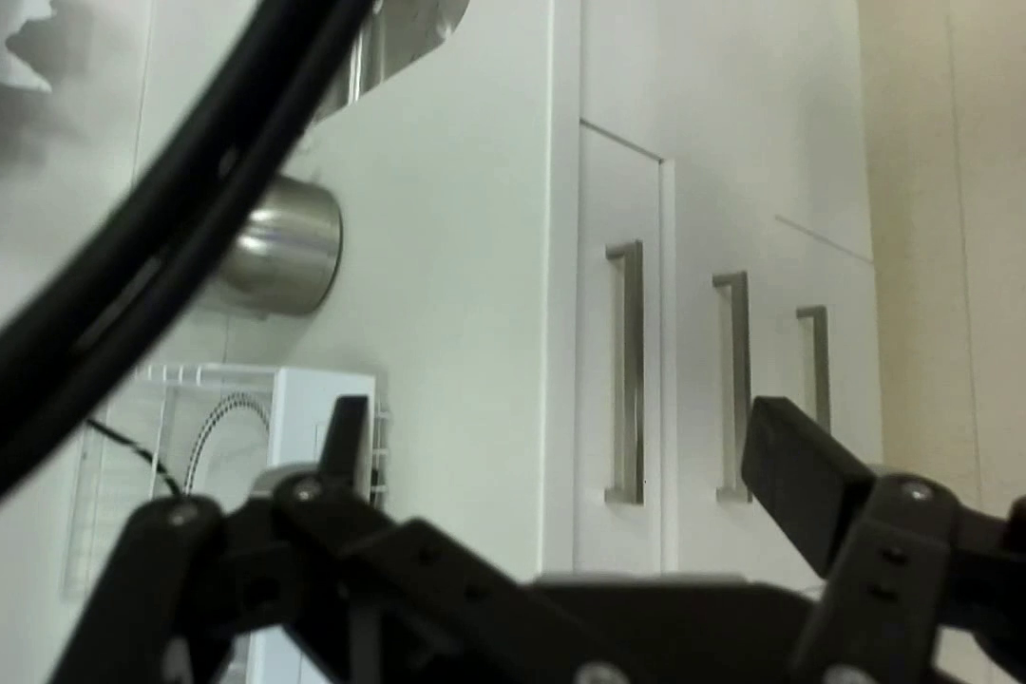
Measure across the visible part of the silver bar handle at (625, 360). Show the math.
Real size: about 23.4 cm
Endpoints: (625, 244), (625, 503)
Size in the image = 503 - 244 = 259 px
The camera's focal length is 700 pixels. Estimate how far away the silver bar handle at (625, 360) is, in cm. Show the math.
Depth = focal length * real size / size in the image = 700 * 23.4 / 259 = 63.2 cm
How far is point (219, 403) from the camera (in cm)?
98.3
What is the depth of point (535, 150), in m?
0.587
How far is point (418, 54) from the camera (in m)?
0.794
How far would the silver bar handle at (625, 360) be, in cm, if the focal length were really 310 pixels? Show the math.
Depth = focal length * real size / size in the image = 310 * 23.4 / 259 = 28.0 cm
